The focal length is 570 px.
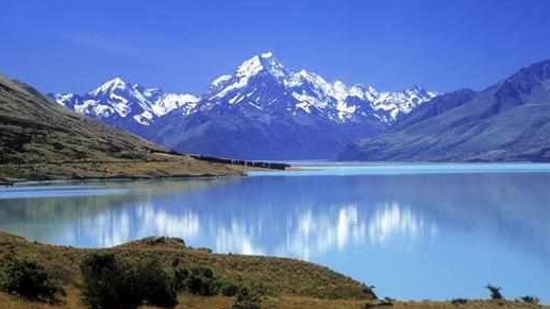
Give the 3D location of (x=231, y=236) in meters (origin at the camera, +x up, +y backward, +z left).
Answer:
(-11.12, -77.59, 5.91)

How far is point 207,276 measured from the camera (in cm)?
3668

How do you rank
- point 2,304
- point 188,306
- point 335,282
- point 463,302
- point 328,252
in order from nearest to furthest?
point 2,304
point 188,306
point 463,302
point 335,282
point 328,252

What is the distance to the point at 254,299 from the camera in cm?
2792

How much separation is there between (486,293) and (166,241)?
3069cm

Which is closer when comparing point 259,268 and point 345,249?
point 259,268

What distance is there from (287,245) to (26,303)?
171 feet

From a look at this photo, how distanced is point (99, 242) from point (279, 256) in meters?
21.0

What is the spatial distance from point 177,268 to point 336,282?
13125 mm

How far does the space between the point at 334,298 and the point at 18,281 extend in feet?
80.5

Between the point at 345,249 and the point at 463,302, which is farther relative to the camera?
the point at 345,249

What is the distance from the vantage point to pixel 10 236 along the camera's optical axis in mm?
45586

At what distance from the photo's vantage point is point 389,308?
33265mm

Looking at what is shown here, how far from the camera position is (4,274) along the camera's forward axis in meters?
22.7

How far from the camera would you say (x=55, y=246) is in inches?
1794

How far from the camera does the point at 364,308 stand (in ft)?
108

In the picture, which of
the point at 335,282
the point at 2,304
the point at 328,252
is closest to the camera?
the point at 2,304

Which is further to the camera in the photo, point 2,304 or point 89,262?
point 89,262

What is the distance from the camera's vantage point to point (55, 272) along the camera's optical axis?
3120cm

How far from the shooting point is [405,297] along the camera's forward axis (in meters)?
44.8

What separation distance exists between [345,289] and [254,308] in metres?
18.8

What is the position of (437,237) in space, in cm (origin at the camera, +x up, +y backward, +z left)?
(-1111, -7701, -2173)

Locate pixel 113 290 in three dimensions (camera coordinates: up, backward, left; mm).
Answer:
(-4538, -18978, 5383)
